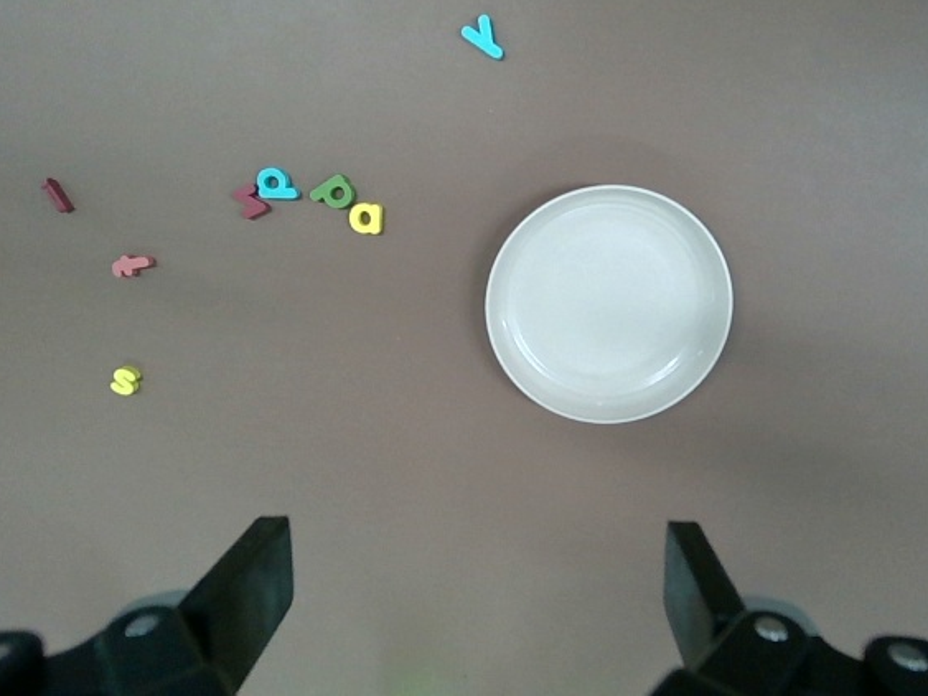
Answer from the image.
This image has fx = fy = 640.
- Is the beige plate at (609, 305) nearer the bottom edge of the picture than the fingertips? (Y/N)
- N.
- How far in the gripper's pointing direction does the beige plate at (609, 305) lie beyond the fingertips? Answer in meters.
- 0.374 meters.
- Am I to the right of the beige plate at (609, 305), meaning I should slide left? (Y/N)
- N.
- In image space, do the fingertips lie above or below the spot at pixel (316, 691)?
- Above.
